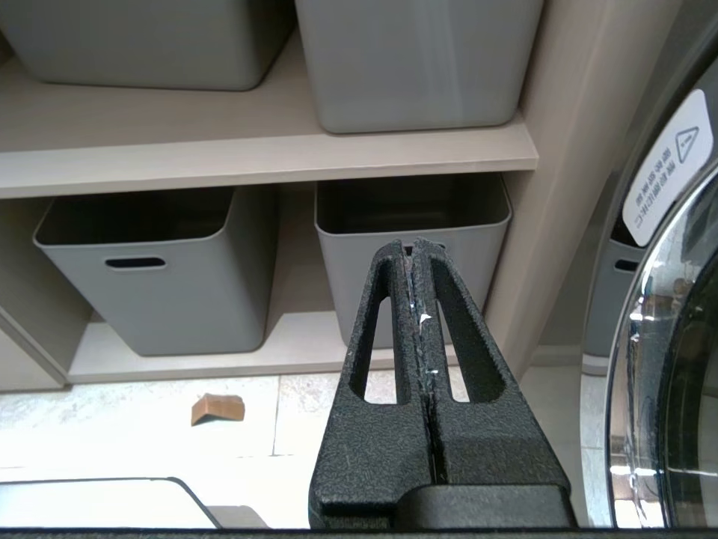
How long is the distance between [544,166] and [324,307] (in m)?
0.513

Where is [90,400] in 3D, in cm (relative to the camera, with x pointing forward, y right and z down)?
(84.9, -46.7, 22.9)

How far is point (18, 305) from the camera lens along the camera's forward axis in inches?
28.16

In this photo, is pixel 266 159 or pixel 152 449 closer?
pixel 266 159

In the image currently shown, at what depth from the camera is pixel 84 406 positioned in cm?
84.4

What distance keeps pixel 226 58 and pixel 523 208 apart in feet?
1.335

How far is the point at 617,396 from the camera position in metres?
0.351

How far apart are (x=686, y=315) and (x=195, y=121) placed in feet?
1.798

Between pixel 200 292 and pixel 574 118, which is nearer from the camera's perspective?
pixel 574 118

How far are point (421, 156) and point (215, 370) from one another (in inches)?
21.45

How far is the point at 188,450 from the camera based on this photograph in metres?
0.785

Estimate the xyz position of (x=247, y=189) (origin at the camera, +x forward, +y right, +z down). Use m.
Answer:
(0.739, -0.168, -0.122)

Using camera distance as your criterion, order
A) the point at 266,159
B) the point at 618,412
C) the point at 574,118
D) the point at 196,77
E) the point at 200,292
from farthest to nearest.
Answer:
the point at 200,292 → the point at 196,77 → the point at 266,159 → the point at 574,118 → the point at 618,412

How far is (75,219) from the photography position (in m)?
0.700

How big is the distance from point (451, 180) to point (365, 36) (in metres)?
0.430

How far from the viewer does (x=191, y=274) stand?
67.2cm

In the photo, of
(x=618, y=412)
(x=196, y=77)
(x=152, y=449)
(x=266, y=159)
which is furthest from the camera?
(x=152, y=449)

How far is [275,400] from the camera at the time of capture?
0.830 meters

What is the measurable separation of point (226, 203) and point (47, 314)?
0.355 meters

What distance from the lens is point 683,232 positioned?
0.265 meters

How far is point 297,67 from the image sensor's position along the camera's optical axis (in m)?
0.665

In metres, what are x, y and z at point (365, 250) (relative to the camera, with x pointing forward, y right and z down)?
(0.634, 0.009, -0.025)

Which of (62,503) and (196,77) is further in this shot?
(196,77)
